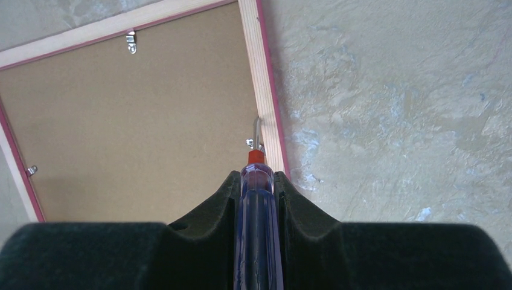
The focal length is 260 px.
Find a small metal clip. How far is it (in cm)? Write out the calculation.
Location: (130, 36)
Edges: (130, 31), (132, 53)
Size in the image = √((132 − 130)² + (53 − 31)²) = 22 px
Actual size ≈ 2.0 cm
Distance from the camera = focal length × actual size ÷ size in the image = 260 × 2.0 ÷ 22 = 23.6 cm
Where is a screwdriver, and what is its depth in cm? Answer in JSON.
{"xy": [258, 268], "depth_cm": 9.3}
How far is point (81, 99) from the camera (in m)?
0.279
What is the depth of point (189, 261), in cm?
4.3
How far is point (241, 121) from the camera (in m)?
0.244
